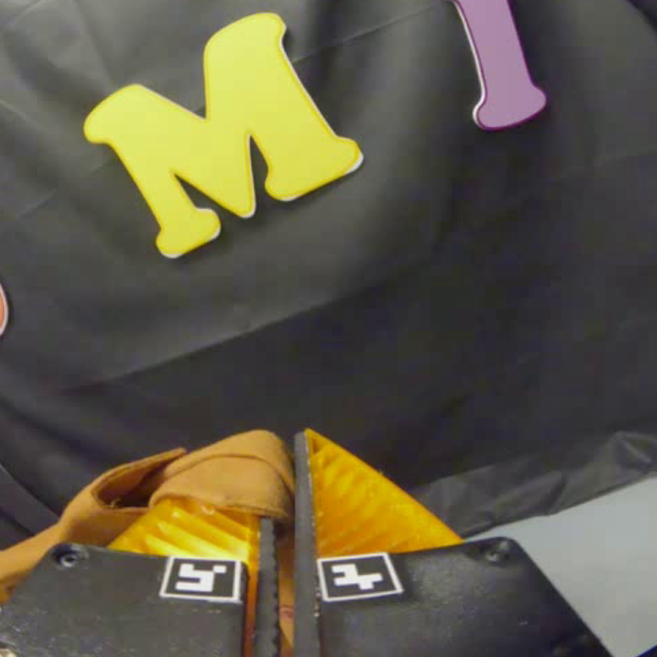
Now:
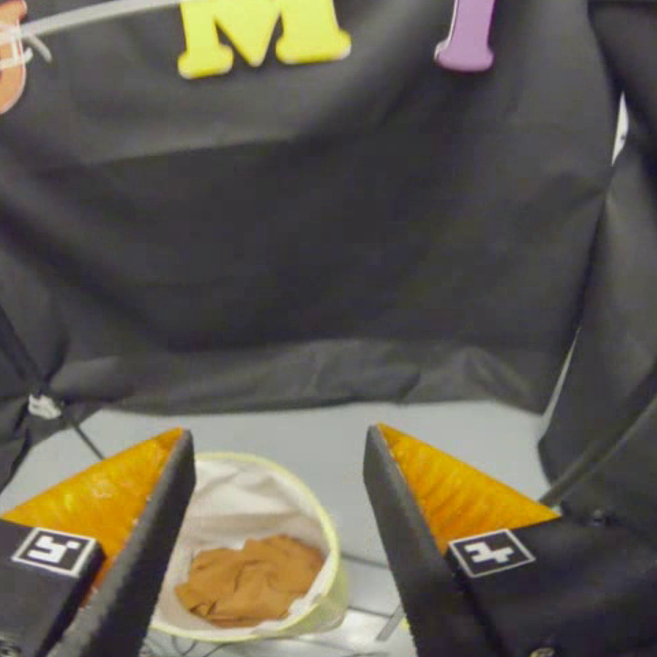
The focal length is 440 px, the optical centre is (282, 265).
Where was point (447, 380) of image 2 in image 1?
[597, 474]
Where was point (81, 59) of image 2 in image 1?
[52, 263]
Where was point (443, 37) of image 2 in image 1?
[474, 90]
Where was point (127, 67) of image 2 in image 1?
[105, 262]
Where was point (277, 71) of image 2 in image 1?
[281, 215]
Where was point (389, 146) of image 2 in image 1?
[464, 260]
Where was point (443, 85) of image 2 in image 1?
[499, 154]
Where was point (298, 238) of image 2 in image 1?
[390, 402]
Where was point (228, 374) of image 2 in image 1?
hidden
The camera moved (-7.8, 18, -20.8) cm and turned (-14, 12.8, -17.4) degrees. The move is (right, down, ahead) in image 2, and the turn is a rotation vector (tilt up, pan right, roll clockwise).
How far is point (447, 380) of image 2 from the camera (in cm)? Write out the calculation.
Match in image 1: (597, 474)
Lens distortion: too large to triangulate
Estimated depth ≈ 127.9 cm
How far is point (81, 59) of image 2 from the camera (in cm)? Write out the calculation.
Match in image 1: (52, 263)
Lens distortion: too large to triangulate
Estimated depth ≈ 75.6 cm
